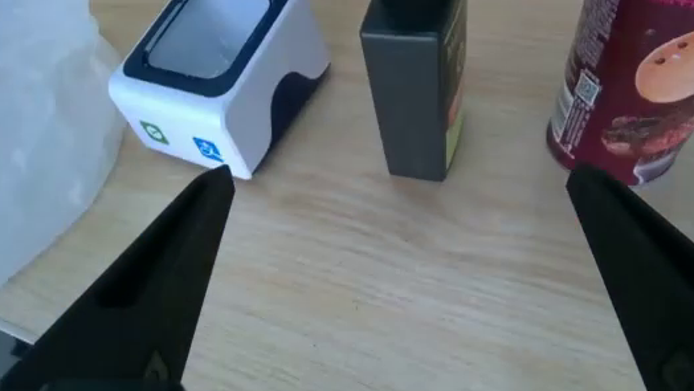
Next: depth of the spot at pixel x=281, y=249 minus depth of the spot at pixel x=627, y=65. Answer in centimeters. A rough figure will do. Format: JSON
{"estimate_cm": 9}
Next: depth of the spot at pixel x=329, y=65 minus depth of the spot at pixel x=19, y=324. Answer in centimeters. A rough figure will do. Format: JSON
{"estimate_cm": 6}
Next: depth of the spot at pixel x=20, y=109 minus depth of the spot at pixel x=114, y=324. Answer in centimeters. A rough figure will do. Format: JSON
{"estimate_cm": 18}
